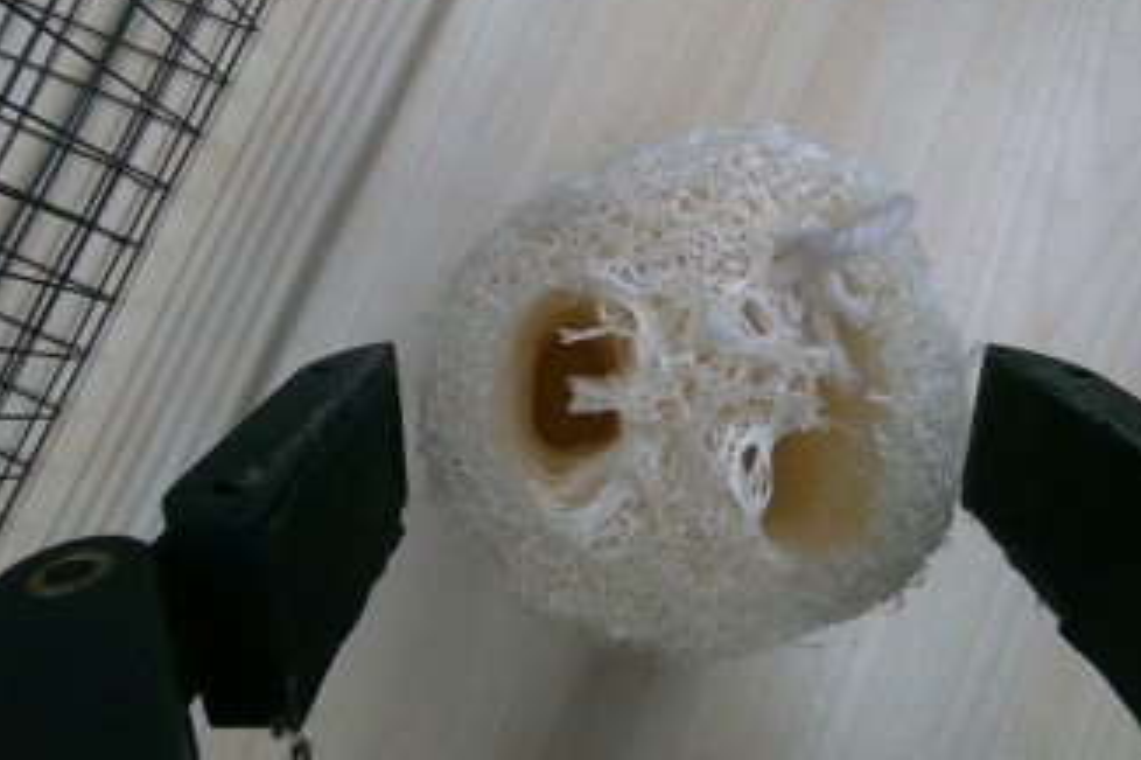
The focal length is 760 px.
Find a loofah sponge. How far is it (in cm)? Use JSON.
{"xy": [684, 394], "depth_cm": 8.4}
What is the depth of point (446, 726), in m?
0.155
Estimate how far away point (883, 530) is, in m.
0.082
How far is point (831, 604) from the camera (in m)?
0.084
